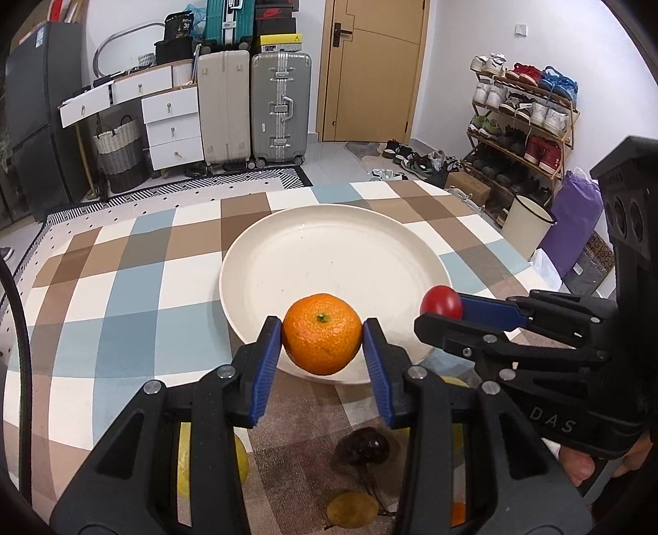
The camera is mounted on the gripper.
- the orange near <322, 340> depth estimate: 0.11 m
- more distant: the spot at pixel <293, 62> or the spot at pixel <436, 188>: the spot at pixel <293, 62>
- the spot at pixel <183, 69> depth: 0.96 m
- the spot at pixel <205, 180> depth: 1.35 m
- range to the spot at pixel <376, 437>: 0.12 m
- the spot at pixel <466, 183> distance from viewpoint: 1.22 m
- the orange near <322, 340> to the spot at pixel <436, 188> dist: 0.40 m
- the spot at pixel <370, 156> range from camera: 1.81 m
